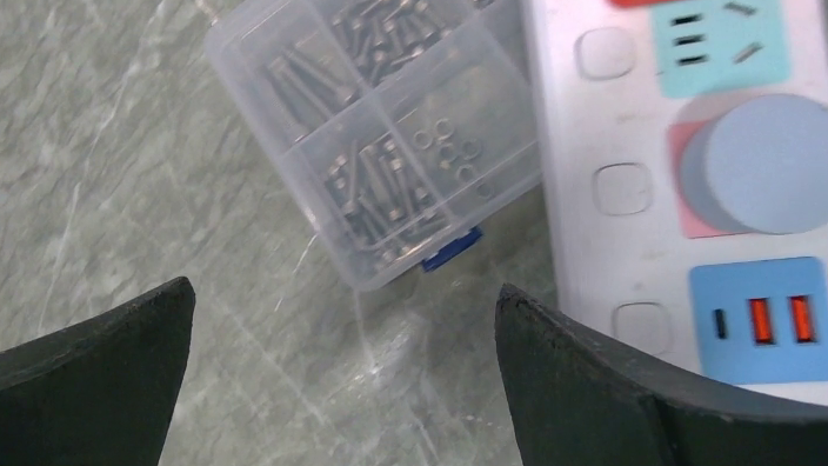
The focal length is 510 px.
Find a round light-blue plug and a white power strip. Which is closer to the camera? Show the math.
Round light-blue plug: pixel (772, 161), depth ~ 12.8 cm
White power strip: pixel (634, 241), depth ~ 14.9 cm
Compare the depths: 12.8 < 14.9
Closer to the camera: round light-blue plug
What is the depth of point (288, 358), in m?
0.250
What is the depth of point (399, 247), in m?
0.199
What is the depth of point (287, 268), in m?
0.253
